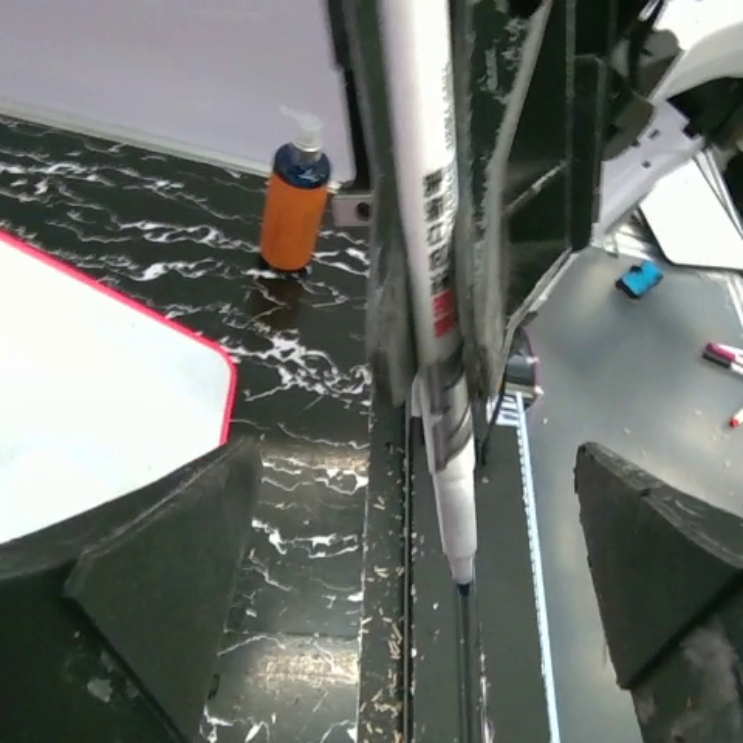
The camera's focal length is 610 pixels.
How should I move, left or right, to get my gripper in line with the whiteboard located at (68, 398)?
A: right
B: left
B
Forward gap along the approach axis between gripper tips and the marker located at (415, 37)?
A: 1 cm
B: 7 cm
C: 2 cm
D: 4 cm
C
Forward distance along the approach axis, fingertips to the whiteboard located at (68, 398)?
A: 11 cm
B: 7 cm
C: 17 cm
C
